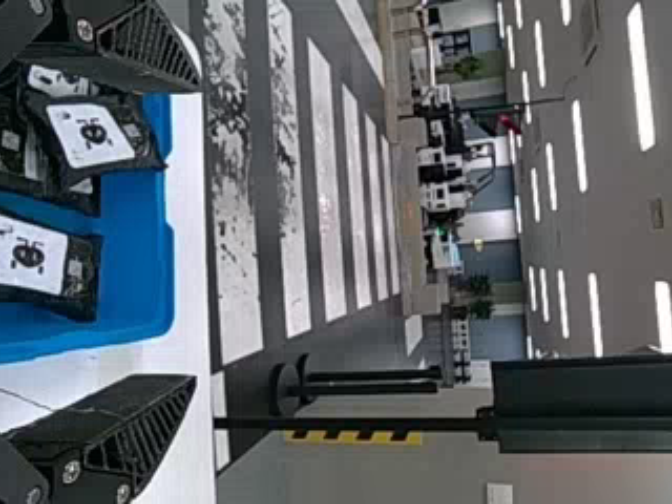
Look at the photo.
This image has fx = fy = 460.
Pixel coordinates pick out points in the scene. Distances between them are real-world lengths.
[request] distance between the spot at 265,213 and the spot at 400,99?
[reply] approx. 5.06 metres
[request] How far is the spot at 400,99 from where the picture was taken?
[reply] approx. 7.01 metres
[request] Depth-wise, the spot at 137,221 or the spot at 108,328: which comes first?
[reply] the spot at 108,328
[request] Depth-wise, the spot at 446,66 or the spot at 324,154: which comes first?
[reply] the spot at 324,154
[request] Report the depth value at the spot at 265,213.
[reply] approx. 2.65 metres
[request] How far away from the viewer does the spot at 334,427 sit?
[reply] approx. 1.74 metres
